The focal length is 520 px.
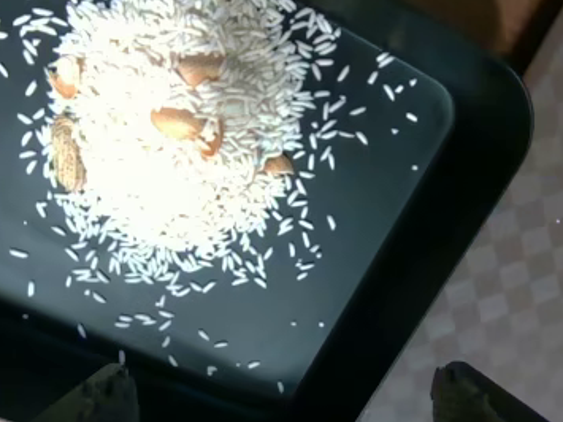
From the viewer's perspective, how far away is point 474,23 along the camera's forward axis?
0.638 feet

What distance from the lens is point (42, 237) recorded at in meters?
0.202

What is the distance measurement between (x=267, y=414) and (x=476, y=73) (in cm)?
16.9

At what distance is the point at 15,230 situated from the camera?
0.657ft

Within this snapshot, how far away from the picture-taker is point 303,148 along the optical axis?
0.201 meters

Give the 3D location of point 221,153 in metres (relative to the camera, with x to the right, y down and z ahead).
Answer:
(-0.022, -0.021, 0.188)

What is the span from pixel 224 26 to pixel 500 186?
0.361 feet

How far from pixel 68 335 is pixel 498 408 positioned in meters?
0.188

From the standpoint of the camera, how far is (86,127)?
0.187m

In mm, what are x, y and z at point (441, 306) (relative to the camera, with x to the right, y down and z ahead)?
(71, 42, 228)

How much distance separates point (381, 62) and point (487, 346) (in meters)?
0.138

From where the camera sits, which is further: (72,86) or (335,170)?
(335,170)

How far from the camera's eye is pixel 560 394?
248mm

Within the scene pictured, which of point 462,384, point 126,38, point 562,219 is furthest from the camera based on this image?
point 562,219

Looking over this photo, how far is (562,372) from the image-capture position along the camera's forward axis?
9.62 inches

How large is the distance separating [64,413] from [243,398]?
0.561 ft

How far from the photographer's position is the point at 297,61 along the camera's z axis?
190mm

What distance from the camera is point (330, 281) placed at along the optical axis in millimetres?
219

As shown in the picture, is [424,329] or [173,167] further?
[424,329]

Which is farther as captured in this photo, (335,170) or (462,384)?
(335,170)

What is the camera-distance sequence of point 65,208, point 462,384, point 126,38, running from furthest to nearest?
1. point 65,208
2. point 126,38
3. point 462,384

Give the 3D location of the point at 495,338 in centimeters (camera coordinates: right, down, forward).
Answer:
(9.8, 5.8, 23.5)

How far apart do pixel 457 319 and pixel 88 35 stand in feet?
0.625
